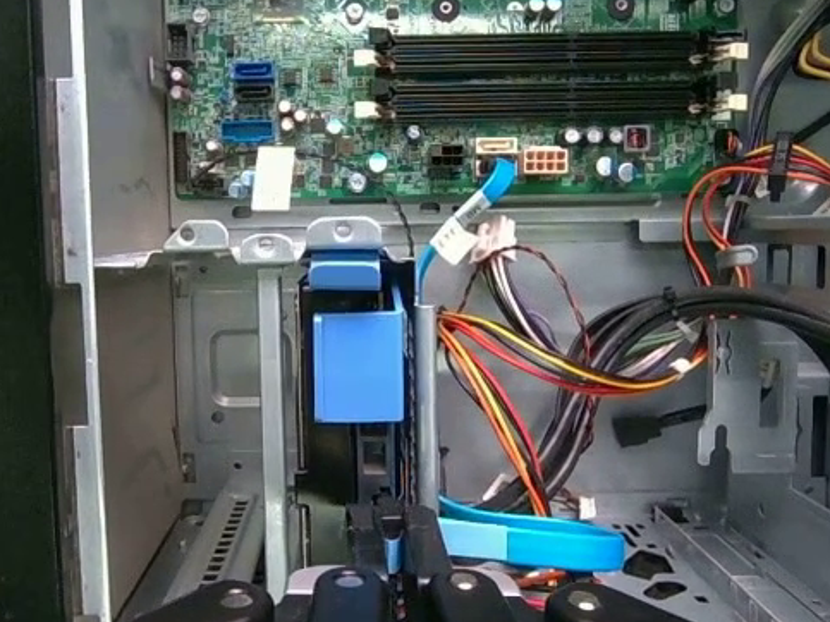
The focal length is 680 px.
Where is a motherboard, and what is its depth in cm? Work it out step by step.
Position in the image: (404, 18)
Endpoints: (167, 27), (736, 27)
Size in pixels = 736 - 167 = 569 px
Actual size ≈ 24.3 cm
Distance from the camera = focal length · actual size / size in pixels = 680 · 24.3 / 569 = 29.0 cm
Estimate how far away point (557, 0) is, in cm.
28.5
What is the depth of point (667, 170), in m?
0.294
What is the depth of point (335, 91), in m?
0.292
